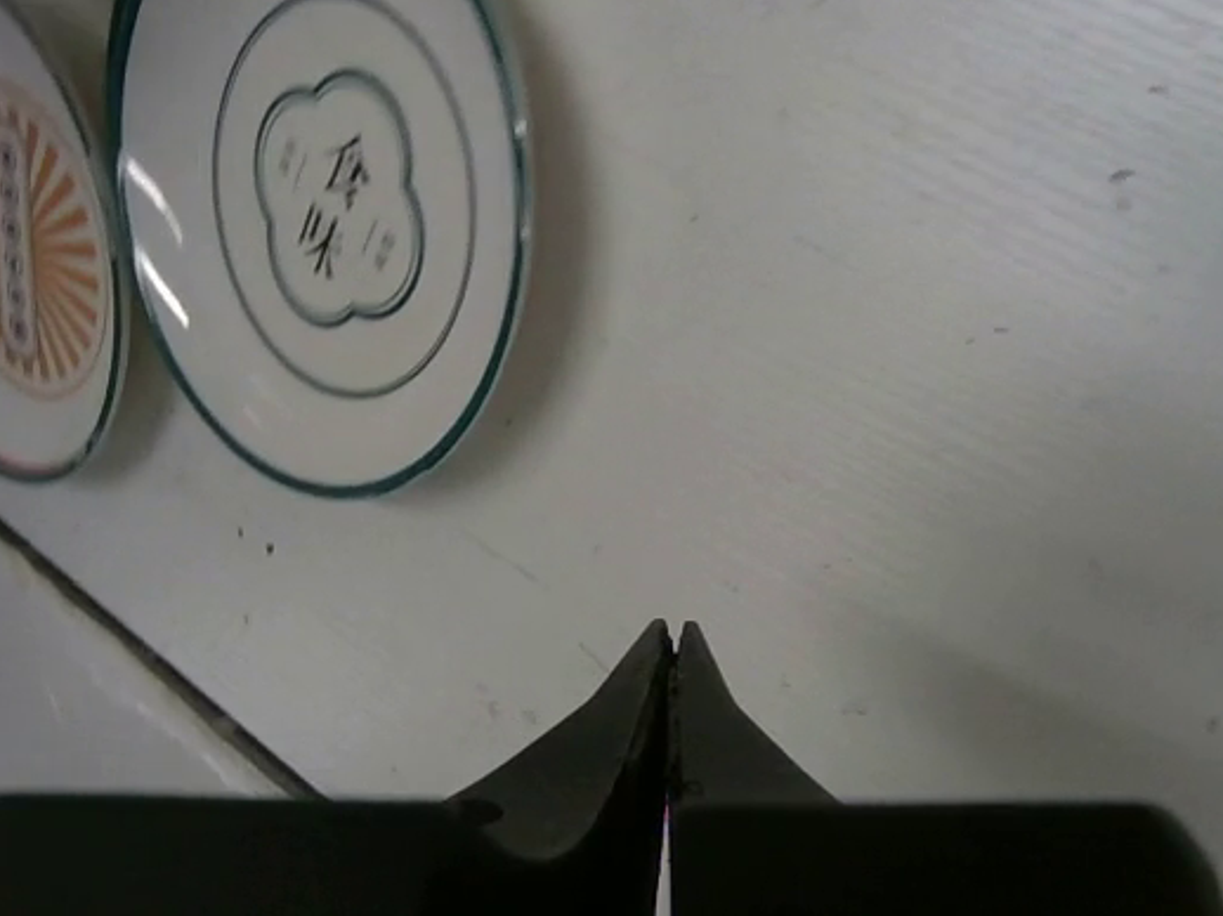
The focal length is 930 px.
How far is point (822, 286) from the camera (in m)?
0.233
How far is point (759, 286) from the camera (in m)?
0.241
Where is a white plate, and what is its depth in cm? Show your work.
Position in the image: (41, 343)
Edges: (41, 53), (41, 478)
Span in the image = 478 - 53 = 425 px
True span ~ 17.1 cm
Distance = focal length * true span / span in the image = 930 * 17.1 / 425 = 37.4 cm
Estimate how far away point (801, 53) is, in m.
0.220
